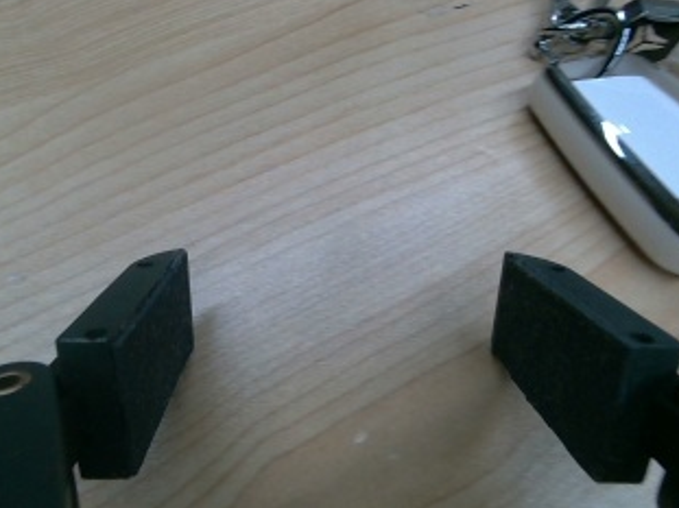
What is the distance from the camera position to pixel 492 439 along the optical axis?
10.1cm

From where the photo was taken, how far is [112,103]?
13.4 cm

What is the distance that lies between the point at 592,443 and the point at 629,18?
13.0 cm

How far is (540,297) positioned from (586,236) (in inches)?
2.17

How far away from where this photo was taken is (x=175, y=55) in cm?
14.5

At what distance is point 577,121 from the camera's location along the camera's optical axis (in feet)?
0.41

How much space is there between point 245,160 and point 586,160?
0.09 m

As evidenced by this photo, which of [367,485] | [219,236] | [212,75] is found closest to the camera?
[367,485]

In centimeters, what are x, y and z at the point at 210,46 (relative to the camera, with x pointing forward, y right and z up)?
(14.8, -4.1, 6.6)

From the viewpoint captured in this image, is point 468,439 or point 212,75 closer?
point 468,439

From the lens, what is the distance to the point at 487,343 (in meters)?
0.11

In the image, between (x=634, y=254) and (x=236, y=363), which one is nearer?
(x=236, y=363)

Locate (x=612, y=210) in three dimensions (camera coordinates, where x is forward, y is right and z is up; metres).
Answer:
(0.124, 0.068, 0.011)

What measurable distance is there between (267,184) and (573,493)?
0.10m

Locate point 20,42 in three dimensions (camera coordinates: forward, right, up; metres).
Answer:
(0.143, -0.102, 0.068)

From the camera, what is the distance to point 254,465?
0.09m

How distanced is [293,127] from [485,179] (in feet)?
0.18

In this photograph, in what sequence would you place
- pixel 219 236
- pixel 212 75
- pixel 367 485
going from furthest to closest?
pixel 212 75
pixel 219 236
pixel 367 485

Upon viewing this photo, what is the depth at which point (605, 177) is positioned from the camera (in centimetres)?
12.2

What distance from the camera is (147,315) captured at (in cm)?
7.0

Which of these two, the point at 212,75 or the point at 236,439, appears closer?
the point at 236,439

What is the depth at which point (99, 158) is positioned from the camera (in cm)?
12.5
